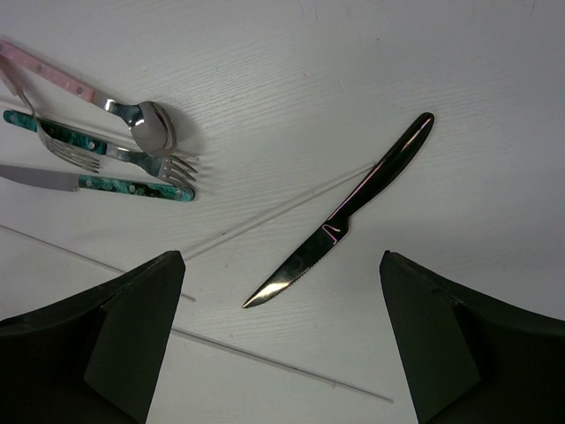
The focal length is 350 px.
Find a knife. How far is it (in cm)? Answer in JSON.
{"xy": [404, 149], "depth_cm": 25.1}
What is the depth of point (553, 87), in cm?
22.4
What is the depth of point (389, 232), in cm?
26.8
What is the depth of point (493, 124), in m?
0.236
